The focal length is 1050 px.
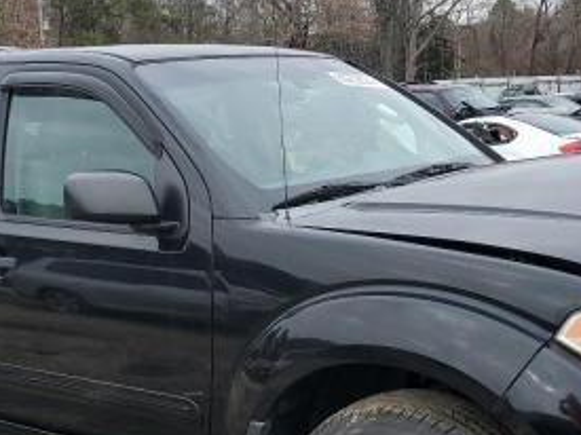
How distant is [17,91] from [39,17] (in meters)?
42.8

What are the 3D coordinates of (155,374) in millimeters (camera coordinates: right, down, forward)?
(-437, 508, 3353)

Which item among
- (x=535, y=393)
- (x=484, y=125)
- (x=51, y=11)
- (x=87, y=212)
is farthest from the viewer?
(x=51, y=11)

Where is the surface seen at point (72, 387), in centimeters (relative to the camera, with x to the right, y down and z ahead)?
(-76, 59, 358)

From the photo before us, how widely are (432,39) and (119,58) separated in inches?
2620

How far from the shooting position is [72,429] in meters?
3.67

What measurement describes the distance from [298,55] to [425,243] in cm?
167

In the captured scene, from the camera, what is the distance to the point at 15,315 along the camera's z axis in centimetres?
369

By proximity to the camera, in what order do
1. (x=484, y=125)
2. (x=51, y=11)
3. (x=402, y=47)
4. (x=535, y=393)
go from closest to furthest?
(x=535, y=393)
(x=484, y=125)
(x=51, y=11)
(x=402, y=47)

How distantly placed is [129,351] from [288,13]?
12.9 meters

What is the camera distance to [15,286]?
3675mm

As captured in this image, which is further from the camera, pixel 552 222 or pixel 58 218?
pixel 58 218

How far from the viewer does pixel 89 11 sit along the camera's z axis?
45.3m

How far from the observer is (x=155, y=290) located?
10.9 ft

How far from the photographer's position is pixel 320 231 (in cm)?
308

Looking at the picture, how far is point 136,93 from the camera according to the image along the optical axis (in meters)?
3.53

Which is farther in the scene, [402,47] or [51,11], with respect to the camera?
[402,47]

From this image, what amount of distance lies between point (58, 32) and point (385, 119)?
43.0m

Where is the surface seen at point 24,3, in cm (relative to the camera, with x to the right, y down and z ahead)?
(-1126, -902, 4489)

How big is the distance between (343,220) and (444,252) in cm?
38

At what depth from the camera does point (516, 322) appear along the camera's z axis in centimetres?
270

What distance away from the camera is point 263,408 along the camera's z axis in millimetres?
3077
